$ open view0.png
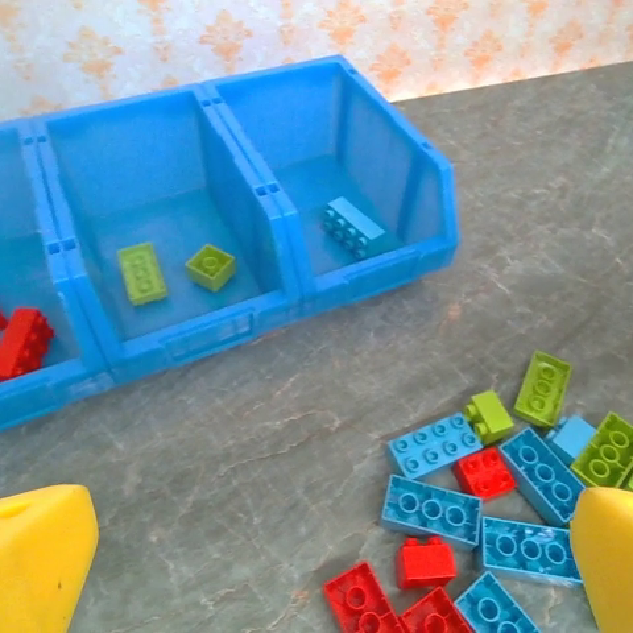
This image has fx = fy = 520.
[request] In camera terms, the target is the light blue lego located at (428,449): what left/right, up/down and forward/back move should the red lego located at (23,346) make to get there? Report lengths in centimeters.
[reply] 30.6 centimeters to the right, then 7.3 centimeters down, then 2.0 centimeters back.
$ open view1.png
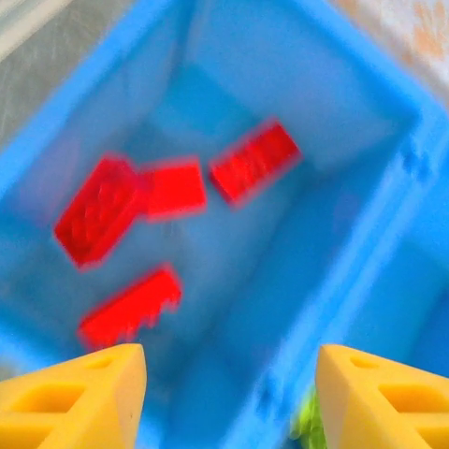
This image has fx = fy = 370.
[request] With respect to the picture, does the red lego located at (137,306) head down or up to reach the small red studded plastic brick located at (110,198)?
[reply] Up.
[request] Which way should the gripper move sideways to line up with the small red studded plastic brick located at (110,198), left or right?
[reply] Left.
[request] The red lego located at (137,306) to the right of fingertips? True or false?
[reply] False.
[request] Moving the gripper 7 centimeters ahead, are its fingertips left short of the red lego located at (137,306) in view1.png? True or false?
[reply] True.
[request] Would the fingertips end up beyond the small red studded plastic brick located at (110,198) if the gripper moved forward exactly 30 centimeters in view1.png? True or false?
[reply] True.
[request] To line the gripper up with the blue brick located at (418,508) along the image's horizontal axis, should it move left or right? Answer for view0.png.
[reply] Right.
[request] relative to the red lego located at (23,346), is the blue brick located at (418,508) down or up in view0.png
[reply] Down.
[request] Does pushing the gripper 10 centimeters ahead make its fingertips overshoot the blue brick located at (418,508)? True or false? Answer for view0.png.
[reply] False.
